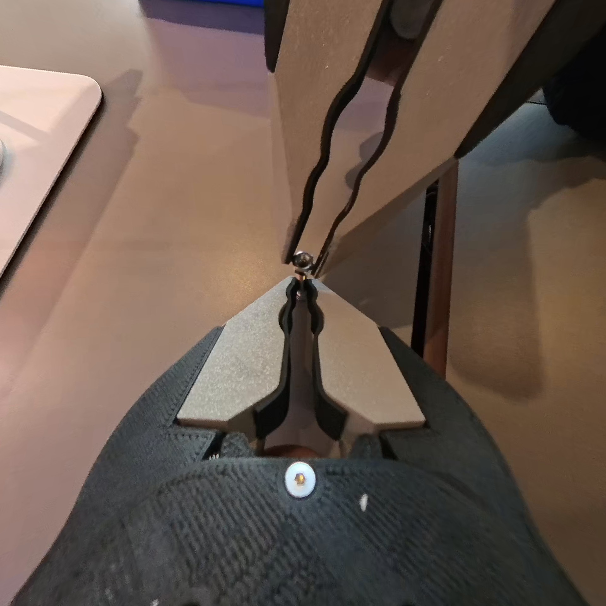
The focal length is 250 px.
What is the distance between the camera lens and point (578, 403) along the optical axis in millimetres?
138

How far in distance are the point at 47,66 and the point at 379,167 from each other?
0.341 meters

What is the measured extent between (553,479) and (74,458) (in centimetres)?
25.1

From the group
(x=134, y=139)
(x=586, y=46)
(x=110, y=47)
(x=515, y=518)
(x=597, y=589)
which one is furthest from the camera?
(x=110, y=47)

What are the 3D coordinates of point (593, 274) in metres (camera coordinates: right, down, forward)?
(0.181, -0.018, 0.158)

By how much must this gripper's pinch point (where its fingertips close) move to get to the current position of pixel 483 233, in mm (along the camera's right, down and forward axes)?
(120, -31, 16)

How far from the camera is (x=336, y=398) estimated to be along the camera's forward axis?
7.0 cm

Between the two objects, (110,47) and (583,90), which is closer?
(583,90)

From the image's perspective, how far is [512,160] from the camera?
0.184 meters

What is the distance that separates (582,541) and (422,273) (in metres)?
0.150

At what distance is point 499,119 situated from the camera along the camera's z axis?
0.238 feet

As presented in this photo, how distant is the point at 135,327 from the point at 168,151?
0.455 feet

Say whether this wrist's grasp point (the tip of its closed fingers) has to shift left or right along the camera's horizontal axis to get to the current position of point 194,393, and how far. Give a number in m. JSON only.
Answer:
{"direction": "left", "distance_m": 0.030}

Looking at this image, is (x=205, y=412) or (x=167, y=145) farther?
(x=167, y=145)

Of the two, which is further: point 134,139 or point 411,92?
point 134,139

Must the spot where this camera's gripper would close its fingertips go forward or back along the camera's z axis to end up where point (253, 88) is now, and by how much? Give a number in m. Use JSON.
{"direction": "forward", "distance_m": 0.061}

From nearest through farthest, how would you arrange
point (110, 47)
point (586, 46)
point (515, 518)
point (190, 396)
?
point (515, 518)
point (190, 396)
point (586, 46)
point (110, 47)

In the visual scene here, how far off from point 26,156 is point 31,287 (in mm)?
112

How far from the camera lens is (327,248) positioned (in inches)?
3.96

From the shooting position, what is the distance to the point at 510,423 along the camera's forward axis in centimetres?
13.6

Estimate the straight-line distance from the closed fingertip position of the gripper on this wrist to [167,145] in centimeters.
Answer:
15.9

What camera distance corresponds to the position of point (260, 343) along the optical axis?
0.088 metres

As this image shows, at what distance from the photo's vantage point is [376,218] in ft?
0.302

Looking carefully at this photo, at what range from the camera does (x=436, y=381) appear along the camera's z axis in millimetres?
75

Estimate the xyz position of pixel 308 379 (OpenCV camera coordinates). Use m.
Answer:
(0.003, 0.044, 0.146)

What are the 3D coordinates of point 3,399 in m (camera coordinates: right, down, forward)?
(-0.175, 0.056, 0.149)

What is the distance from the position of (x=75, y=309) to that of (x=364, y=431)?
0.629 feet
